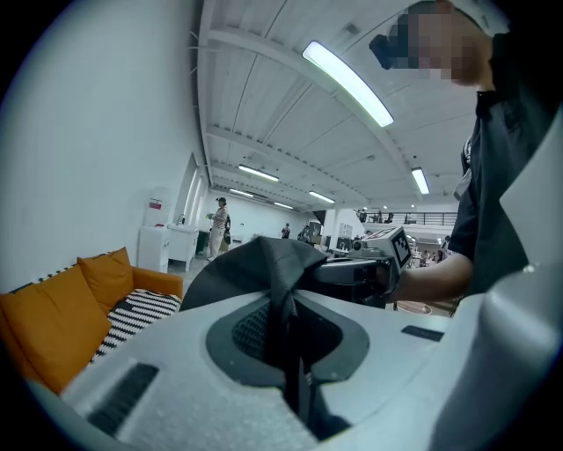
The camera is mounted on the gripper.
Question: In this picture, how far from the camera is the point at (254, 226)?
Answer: 521.1cm.

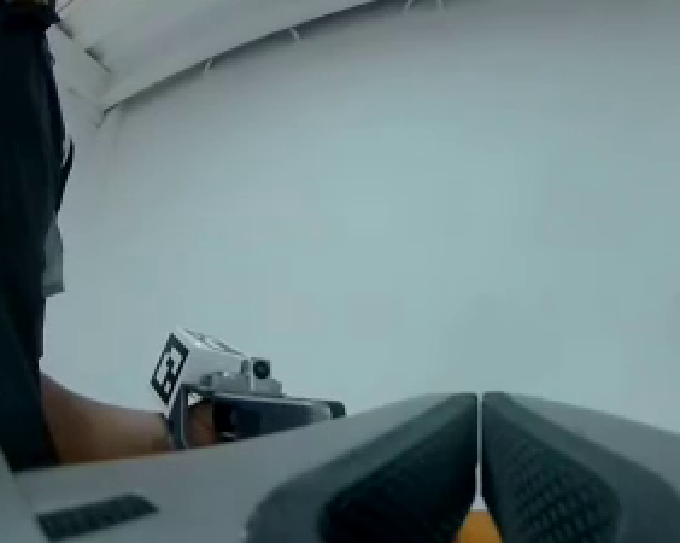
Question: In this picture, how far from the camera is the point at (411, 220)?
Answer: 122.1cm.

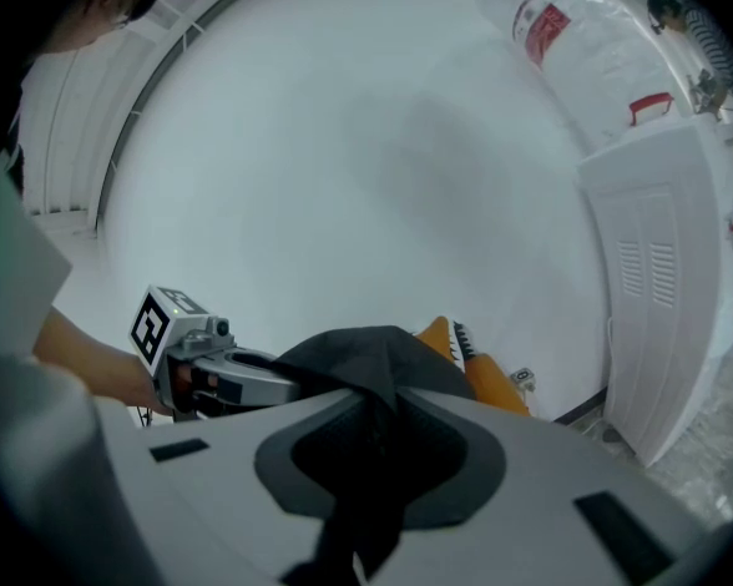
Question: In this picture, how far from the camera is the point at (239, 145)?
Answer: 42.1cm.

